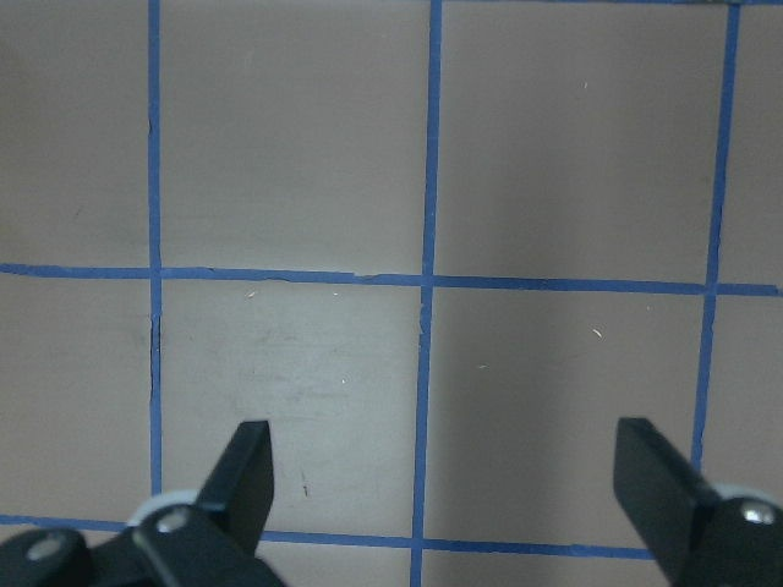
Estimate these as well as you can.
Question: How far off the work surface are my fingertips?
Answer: I'd estimate 13.4 inches.

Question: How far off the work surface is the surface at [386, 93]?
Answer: It's 0.0 inches up.

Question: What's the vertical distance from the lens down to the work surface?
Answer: It's 19.5 inches up.

